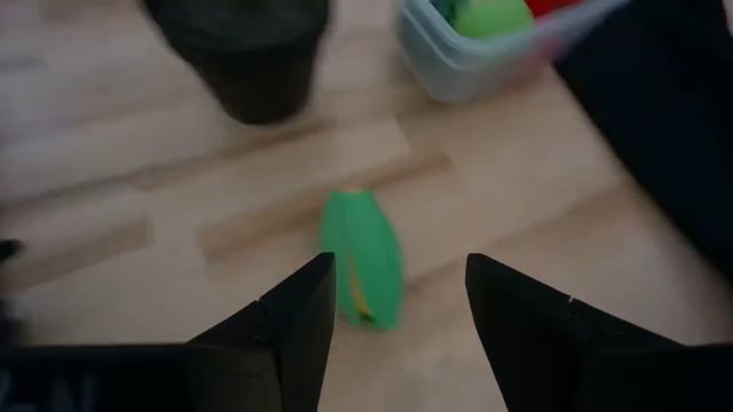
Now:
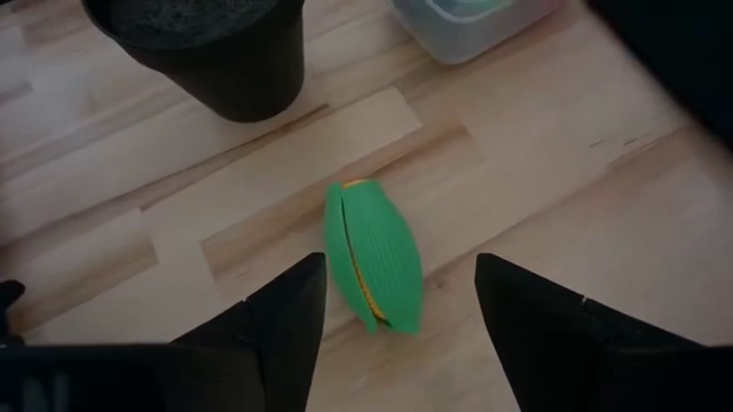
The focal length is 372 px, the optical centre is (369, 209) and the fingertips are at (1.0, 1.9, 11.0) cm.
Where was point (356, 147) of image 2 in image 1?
[353, 161]
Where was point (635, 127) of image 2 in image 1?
[589, 179]
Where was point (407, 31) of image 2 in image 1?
[409, 69]
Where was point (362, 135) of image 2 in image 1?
[359, 152]
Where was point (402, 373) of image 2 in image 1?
[378, 367]
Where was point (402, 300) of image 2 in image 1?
[386, 300]
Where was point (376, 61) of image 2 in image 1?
[377, 91]
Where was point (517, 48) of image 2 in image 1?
[500, 100]
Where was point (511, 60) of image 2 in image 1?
[494, 108]
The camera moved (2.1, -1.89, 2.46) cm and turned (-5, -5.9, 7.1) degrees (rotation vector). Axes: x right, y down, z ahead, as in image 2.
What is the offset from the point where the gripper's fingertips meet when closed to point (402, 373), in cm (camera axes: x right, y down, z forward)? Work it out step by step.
In image 1: (378, 367)
Lens distortion: small
With the camera's turn undone = (378, 367) rotated by (5, 5.9, -7.1) degrees = (433, 327)
Shift in y = 327 - 373 = -46 px
Pixels from centre = 327 - 209 = 118 px
Depth = (focal length * move down - pixels from centre * move ahead) / shift = (372 * (-1.89) - 118 * 2.46) / (-46) = (-703.08 - 290.28) / (-46) = -993.36 / (-46) = 21.6 cm
Right of the camera = (x - centre x) * depth / focal length = (402 - 369) * 21.6 / 372 = 1.9 cm
Down from the camera = (y - centre y) * depth / focal length = (373 - 209) * 21.6 / 372 = 9.5 cm
From the fingertips = (right, down, depth) - fingertips = (1.9, 9.5, 21.6) - (1.0, 1.9, 11.0) = (0.9, 7.6, 10.6) cm
Between the fingers? no
